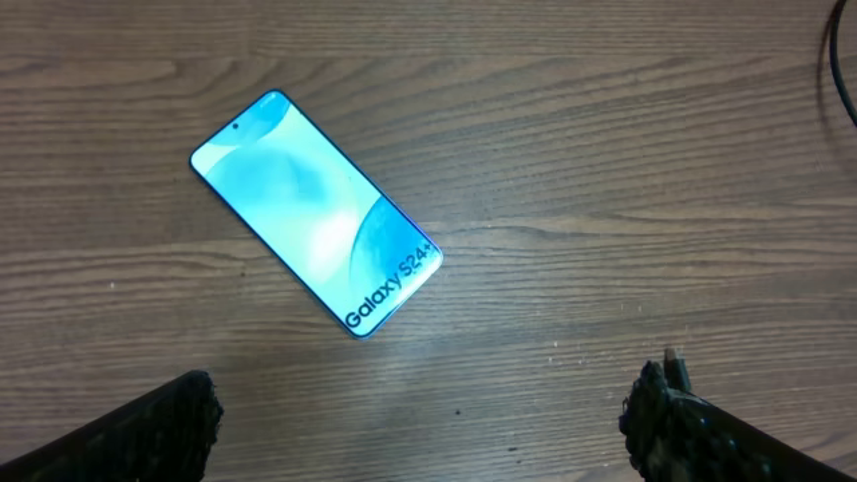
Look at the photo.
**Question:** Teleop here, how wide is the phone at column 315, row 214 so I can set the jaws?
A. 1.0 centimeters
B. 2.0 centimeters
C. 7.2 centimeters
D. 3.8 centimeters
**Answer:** C

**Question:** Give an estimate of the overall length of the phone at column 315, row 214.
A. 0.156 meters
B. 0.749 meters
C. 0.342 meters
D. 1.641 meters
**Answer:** A

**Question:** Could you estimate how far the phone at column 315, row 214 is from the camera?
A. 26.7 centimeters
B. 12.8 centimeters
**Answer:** A

